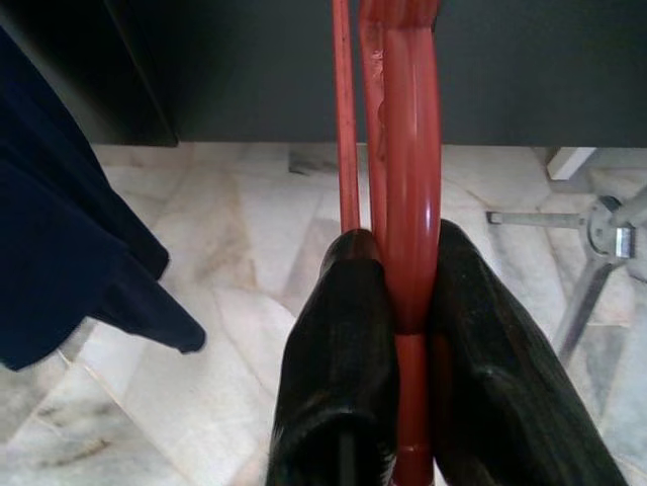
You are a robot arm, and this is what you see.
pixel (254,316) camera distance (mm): 794
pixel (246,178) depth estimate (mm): 929
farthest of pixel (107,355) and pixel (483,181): pixel (483,181)
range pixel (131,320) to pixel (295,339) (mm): 393
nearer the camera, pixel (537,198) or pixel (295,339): pixel (295,339)
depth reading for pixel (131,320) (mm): 403
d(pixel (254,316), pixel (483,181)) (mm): 571
